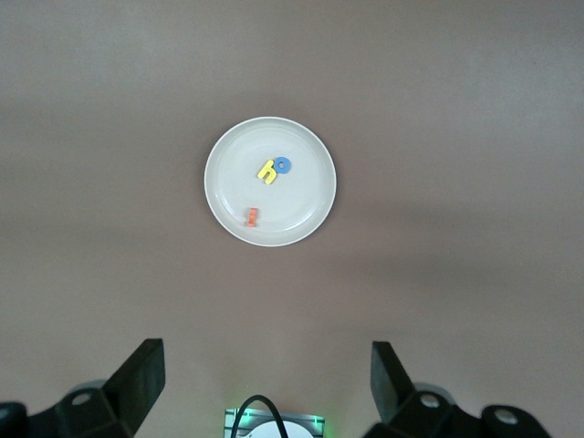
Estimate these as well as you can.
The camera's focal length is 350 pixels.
Q: Moving forward 200 mm along where it's aimed, does the hand stay short of the beige plate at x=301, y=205?
A: Yep.
Q: Should the TCP slide left or right to align with the beige plate?
A: Right.
Q: My camera shows the beige plate; should I move up or down in this frame to point straight at it?
A: Up.
